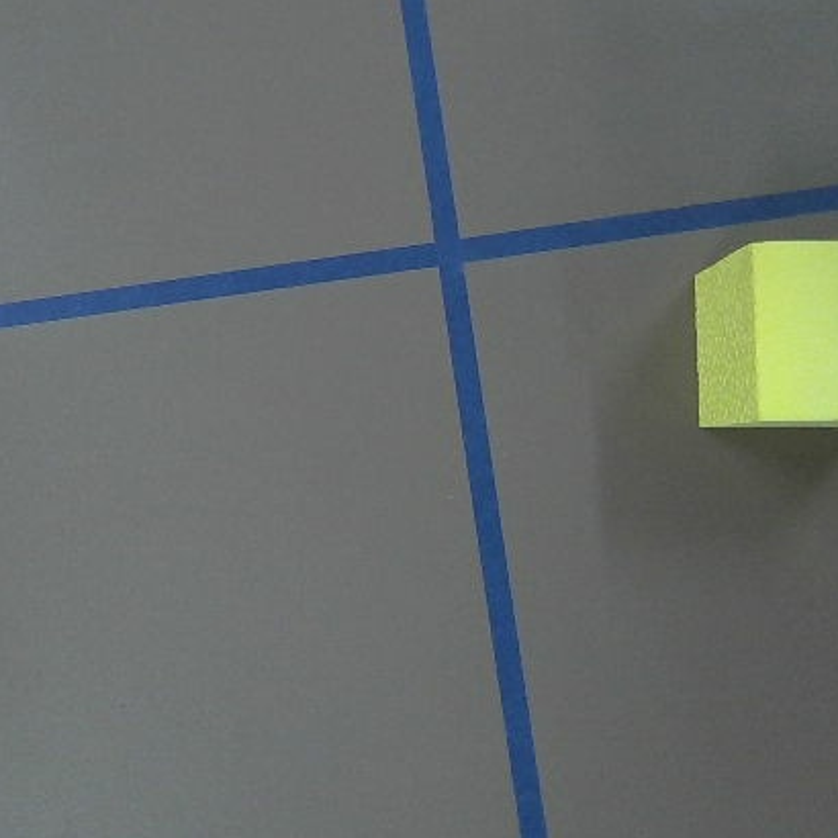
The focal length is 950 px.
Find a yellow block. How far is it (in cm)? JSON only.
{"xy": [820, 336], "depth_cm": 30.9}
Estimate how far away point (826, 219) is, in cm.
37.4
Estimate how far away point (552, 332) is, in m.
0.379
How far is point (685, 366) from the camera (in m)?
0.374
